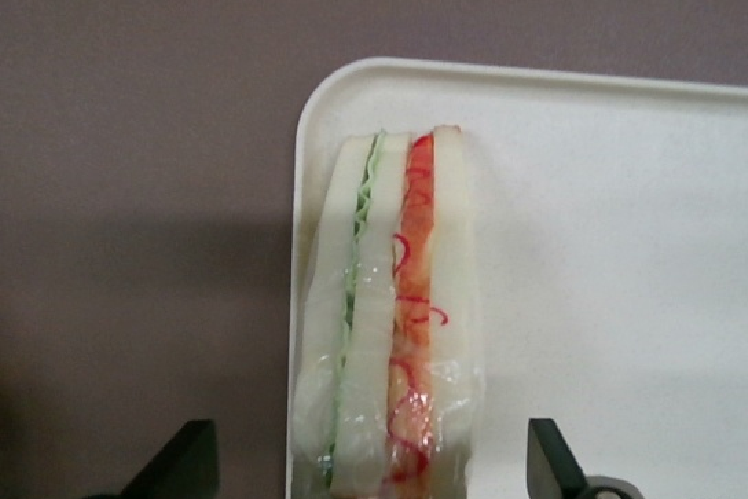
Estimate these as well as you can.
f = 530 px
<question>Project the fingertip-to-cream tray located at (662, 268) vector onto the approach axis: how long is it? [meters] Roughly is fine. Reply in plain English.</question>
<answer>0.07 metres more.</answer>
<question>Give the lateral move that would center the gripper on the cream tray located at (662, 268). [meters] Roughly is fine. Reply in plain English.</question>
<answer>Roughly 0.11 metres right.</answer>
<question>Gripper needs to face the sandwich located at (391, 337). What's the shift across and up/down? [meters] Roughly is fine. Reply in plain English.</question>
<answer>About 0.00 metres left and 0.03 metres up.</answer>
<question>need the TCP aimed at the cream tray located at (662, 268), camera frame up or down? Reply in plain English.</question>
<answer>Direction: up.</answer>
